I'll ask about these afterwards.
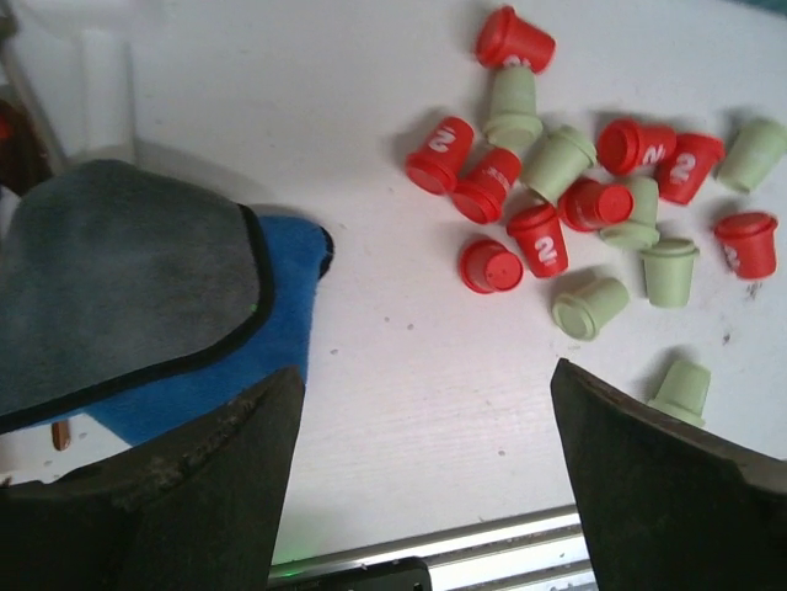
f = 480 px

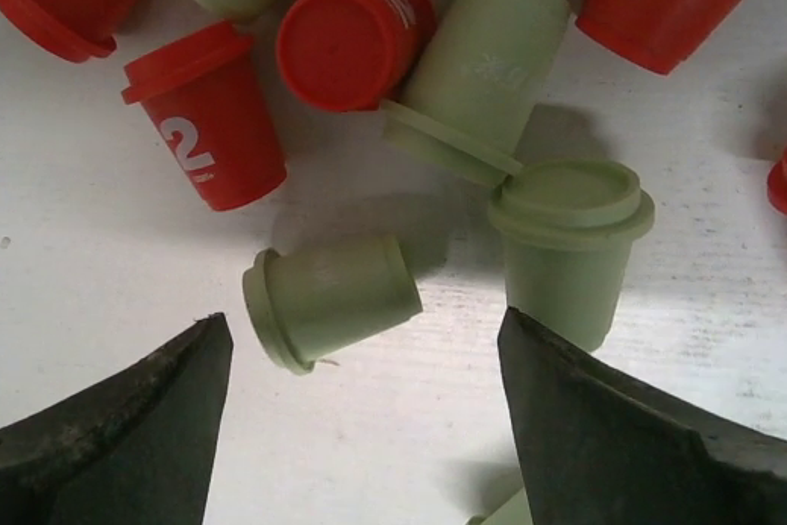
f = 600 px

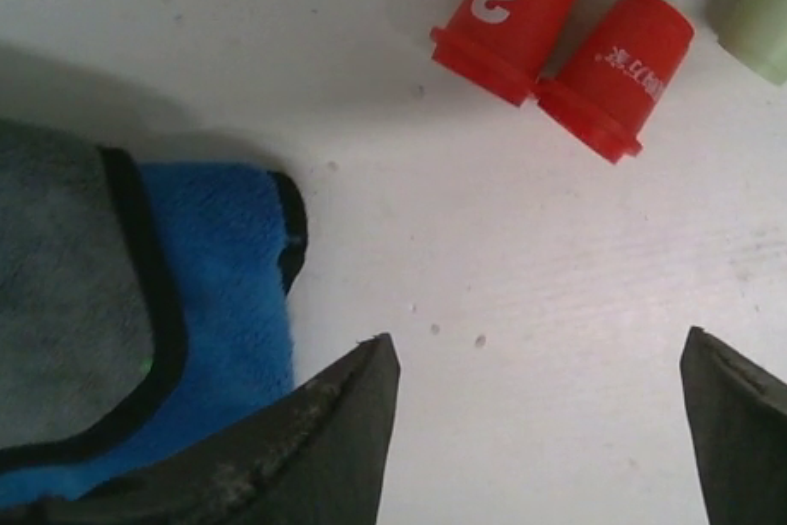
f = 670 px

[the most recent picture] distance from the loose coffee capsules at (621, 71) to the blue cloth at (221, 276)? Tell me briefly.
Looks like 0.137 m.
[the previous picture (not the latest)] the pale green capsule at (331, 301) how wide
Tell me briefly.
Roughly 0.027 m.
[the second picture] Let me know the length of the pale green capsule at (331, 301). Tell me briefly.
Around 0.042 m, longest side.
